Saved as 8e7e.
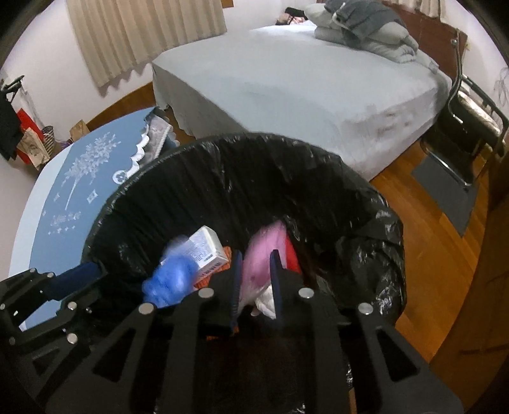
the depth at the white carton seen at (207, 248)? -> 25.0 cm
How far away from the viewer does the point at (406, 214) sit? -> 68.3 cm
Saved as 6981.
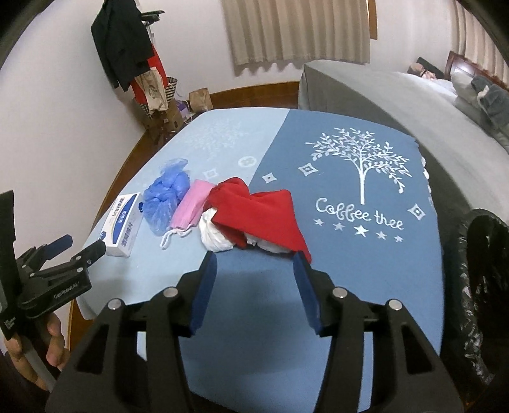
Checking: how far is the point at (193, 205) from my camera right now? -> 26.2 cm
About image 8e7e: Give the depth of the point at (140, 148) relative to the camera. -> 32.0 cm
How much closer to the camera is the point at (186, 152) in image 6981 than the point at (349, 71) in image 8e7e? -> 10.7 cm
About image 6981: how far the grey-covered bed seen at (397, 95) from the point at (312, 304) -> 111.5 cm
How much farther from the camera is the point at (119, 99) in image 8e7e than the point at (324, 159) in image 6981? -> 119.3 cm
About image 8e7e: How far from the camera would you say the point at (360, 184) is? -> 16.8 cm
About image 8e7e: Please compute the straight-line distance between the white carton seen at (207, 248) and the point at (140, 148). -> 24.5 cm
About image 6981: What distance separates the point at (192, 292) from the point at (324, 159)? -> 29.9 cm
